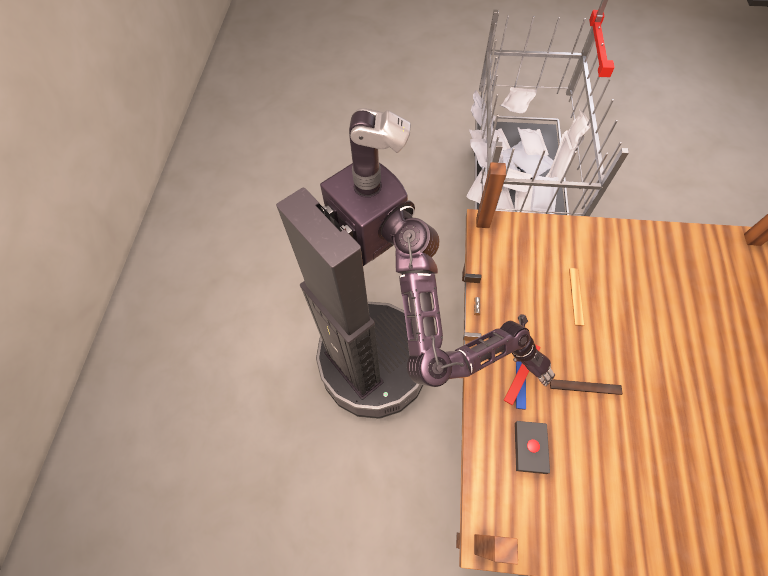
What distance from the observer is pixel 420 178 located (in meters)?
2.895

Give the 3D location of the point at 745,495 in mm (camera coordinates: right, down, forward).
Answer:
(1025, 589, 1313)

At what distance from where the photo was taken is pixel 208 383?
2.326 meters

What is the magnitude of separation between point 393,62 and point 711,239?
252.1 centimetres

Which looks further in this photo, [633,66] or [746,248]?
[633,66]

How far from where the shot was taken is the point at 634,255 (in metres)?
1.681

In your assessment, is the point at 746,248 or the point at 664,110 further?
the point at 664,110

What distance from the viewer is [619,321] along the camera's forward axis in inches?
61.59

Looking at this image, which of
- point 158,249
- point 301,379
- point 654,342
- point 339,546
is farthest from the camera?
point 158,249

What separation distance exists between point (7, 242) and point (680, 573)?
259.7 centimetres

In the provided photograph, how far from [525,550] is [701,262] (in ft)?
3.849

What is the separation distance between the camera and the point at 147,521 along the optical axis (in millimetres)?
2045

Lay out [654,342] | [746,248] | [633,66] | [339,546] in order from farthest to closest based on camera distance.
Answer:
[633,66], [339,546], [746,248], [654,342]

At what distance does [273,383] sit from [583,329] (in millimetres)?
1481

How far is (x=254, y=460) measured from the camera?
2.152 metres

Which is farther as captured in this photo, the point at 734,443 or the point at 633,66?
the point at 633,66

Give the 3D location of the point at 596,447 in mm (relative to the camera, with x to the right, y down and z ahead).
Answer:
(634, 476, 1382)

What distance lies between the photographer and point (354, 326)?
1401 mm

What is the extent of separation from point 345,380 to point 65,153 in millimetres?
1681

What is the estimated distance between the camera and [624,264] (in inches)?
65.53

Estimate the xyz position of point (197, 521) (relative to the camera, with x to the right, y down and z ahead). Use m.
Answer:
(-0.822, 1.029, 2.041)

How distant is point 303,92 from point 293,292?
1588 mm

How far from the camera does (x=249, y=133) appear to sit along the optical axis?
10.198ft
